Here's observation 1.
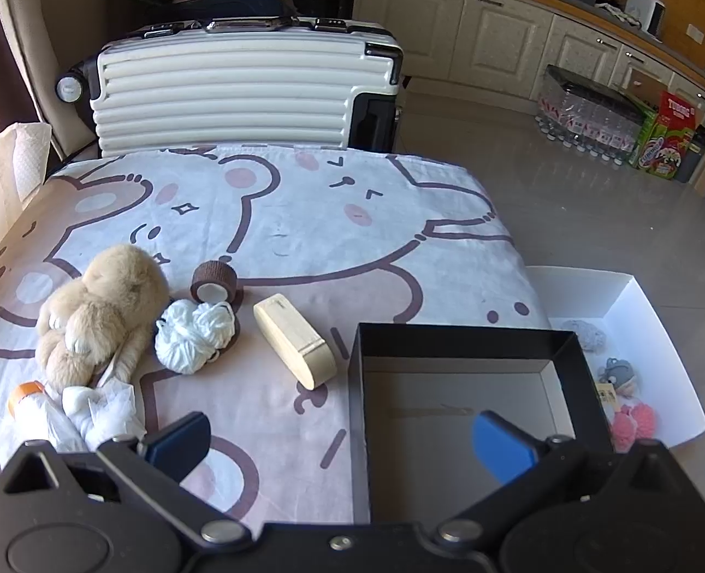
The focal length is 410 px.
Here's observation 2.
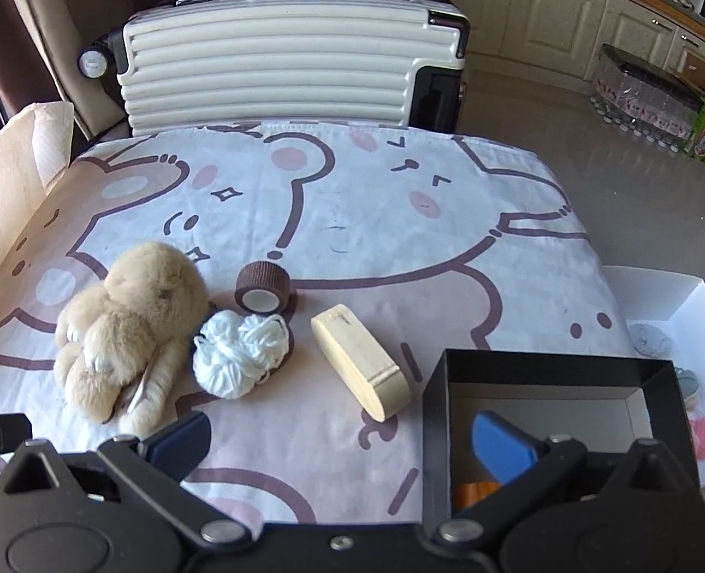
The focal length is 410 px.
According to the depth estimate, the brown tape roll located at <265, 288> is 31.1 centimetres from the camera.
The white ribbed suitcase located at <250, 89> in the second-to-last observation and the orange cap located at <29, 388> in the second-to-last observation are 48.5 centimetres apart.
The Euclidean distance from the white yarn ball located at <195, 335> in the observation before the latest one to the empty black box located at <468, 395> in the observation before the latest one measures 24.5 centimetres.
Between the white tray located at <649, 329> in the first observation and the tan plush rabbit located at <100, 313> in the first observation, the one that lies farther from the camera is the white tray.
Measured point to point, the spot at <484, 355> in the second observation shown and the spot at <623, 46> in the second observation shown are 155.0 centimetres apart.
